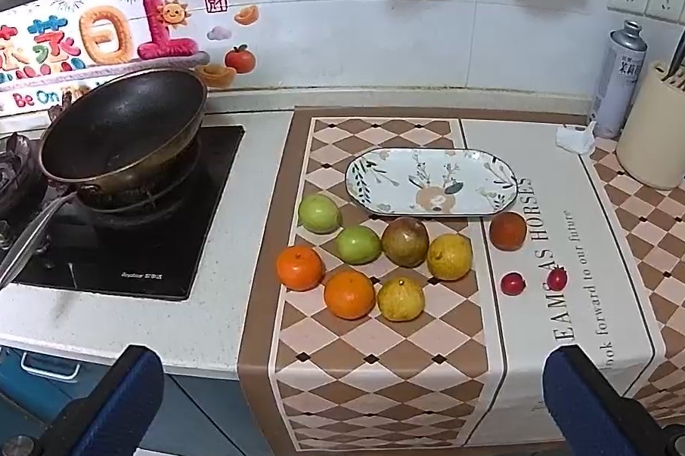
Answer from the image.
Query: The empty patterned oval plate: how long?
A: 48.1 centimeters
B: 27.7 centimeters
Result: B
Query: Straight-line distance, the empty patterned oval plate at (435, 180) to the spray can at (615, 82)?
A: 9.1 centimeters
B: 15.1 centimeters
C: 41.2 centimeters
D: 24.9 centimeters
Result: C
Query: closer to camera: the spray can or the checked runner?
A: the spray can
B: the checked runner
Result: B
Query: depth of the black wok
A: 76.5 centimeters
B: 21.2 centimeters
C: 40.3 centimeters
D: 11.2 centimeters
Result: A
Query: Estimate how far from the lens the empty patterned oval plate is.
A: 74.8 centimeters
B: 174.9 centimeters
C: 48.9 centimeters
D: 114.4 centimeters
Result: A
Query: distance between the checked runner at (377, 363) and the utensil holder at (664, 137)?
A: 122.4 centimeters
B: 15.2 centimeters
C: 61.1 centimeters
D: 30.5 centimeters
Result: C
